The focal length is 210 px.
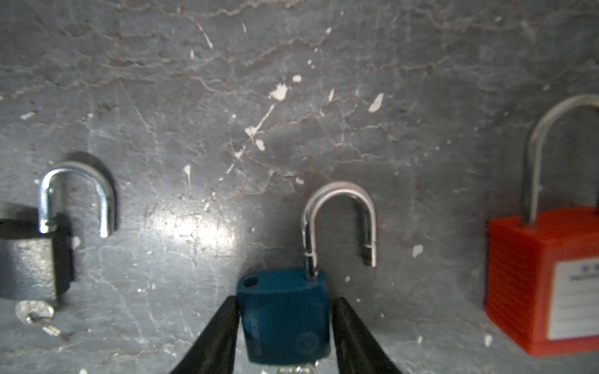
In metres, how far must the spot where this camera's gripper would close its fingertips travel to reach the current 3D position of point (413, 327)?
0.064

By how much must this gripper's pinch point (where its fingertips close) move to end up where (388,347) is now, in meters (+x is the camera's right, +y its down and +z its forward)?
(0.052, 0.024, 0.009)

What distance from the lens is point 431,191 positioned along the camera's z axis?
87 millimetres

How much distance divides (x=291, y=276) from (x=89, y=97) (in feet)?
0.348

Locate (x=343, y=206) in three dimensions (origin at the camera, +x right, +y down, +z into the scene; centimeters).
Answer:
(2.4, 0.7, 8.9)

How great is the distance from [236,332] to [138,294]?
0.053 metres

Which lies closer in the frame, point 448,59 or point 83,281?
point 448,59

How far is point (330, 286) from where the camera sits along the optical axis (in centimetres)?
9.7

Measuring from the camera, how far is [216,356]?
6.5cm

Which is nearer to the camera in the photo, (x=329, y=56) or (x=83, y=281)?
(x=329, y=56)

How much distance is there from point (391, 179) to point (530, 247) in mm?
50

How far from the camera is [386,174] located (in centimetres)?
8.6

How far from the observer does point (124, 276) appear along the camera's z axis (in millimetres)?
99

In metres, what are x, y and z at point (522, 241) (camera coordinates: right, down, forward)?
(0.086, 0.018, 0.076)

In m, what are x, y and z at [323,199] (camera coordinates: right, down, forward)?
(0.015, 0.005, 0.086)

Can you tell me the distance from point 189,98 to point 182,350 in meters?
0.114

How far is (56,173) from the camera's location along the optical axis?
8.4cm

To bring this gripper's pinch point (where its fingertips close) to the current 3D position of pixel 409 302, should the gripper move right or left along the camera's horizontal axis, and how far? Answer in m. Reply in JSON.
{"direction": "right", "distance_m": 0.059}

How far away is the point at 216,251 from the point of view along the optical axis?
9.5 cm

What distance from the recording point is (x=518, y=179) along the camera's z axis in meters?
0.085

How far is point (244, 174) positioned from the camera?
0.287 feet

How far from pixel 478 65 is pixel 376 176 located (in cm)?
5.1

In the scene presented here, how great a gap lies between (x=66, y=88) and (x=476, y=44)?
0.509 ft

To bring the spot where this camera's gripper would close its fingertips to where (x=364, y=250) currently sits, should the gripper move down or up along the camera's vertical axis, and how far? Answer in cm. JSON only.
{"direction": "up", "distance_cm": 2.4}
